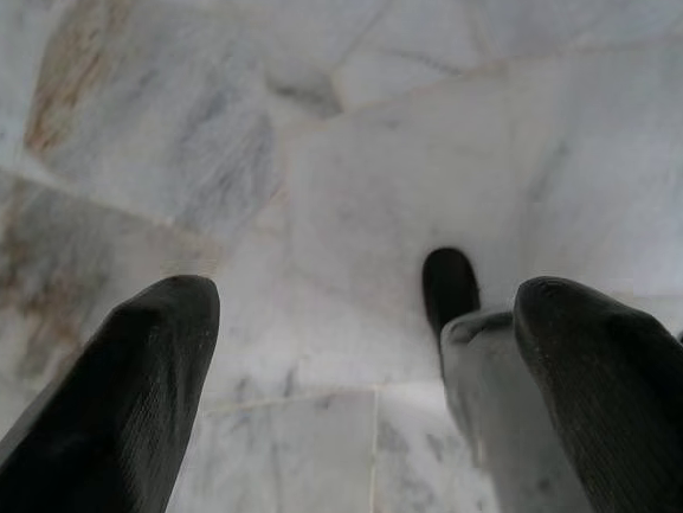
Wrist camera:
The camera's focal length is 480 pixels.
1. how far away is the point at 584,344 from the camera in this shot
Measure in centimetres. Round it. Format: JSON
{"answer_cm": 8}
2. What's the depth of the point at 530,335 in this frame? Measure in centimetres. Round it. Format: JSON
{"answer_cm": 9}
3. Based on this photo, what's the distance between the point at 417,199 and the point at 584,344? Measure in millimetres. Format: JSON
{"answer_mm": 607}
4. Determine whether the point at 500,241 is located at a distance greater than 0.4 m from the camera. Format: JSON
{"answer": true}
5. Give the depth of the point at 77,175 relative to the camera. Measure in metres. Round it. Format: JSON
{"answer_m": 0.77}
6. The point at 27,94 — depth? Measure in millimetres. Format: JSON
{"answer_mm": 788}
